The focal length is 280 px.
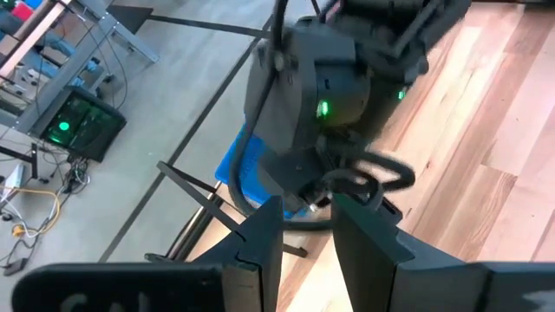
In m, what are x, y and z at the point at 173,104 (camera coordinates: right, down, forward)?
(-0.929, -0.469, 2.422)

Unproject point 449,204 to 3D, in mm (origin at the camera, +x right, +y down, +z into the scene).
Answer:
(235, 63, 387)

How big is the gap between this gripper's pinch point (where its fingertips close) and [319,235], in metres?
0.36

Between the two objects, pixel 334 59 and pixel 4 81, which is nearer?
pixel 334 59

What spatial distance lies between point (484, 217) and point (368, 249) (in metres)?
0.39

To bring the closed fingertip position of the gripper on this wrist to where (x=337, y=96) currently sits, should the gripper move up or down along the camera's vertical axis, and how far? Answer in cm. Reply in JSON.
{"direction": "up", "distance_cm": 5.6}

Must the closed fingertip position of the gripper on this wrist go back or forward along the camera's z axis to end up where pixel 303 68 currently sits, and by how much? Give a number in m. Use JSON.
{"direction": "forward", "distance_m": 0.043}

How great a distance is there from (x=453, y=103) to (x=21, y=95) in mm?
3097

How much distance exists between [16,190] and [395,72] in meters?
3.84

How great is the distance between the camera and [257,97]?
18.1 centimetres

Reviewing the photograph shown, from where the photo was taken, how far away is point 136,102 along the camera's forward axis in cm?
272.9

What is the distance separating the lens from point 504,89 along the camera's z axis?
419 millimetres

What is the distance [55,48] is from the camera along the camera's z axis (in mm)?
2253

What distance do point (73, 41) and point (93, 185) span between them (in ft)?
4.29

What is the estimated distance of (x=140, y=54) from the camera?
2.99m

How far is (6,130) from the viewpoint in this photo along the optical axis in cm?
283.4

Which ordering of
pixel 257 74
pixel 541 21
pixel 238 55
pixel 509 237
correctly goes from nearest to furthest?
pixel 257 74 < pixel 509 237 < pixel 541 21 < pixel 238 55

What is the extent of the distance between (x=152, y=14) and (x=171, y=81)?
156.3cm

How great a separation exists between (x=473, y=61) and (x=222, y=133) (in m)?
1.67

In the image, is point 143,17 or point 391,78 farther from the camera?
point 143,17

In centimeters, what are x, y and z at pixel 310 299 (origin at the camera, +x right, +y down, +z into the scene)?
(4.4, 21.0, 41.7)

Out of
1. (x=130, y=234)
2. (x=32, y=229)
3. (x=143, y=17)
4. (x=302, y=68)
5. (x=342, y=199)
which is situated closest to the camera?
(x=342, y=199)

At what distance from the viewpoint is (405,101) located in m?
0.48

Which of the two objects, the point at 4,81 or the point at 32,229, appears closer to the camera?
the point at 4,81

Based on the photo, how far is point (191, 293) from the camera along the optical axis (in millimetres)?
36

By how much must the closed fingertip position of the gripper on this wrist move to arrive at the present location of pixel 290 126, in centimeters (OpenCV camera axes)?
(-0.4, -3.8, 6.1)

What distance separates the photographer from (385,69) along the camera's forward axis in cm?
18.8
